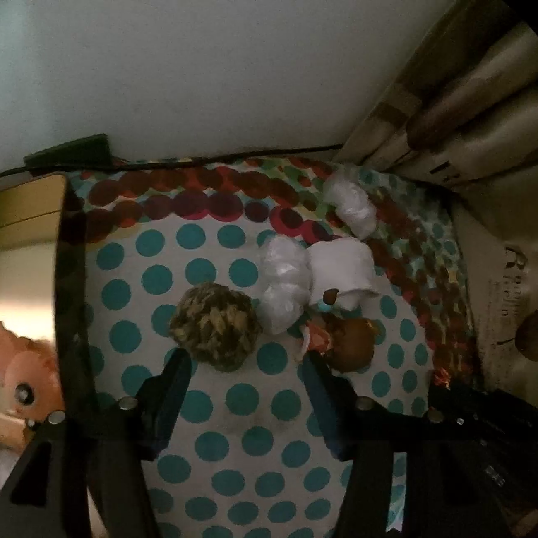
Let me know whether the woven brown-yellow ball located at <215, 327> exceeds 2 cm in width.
Yes
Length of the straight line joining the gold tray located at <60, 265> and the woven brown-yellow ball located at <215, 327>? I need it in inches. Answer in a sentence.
The 3D distance between the gold tray located at <60, 265> and the woven brown-yellow ball located at <215, 327> comes to 4.1 in.
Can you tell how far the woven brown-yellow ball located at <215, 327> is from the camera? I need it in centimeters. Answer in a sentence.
The camera sees the woven brown-yellow ball located at <215, 327> at a depth of 13.6 cm.
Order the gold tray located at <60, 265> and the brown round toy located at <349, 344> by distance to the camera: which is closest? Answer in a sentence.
For the gold tray located at <60, 265> versus the brown round toy located at <349, 344>, closer to the camera is the gold tray.
